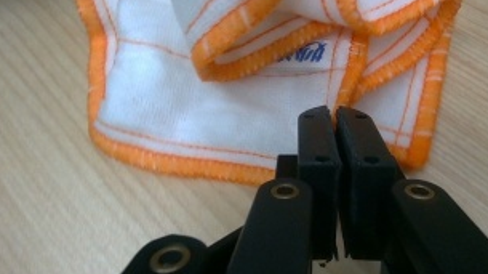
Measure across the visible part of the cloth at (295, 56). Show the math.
True size ≈ 14.1 cm
Endpoints: (90, 56), (445, 56)
Size in pixels = 445 − 90 = 355 px
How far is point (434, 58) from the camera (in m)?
0.135
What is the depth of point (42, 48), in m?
0.150
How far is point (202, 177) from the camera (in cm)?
12.1
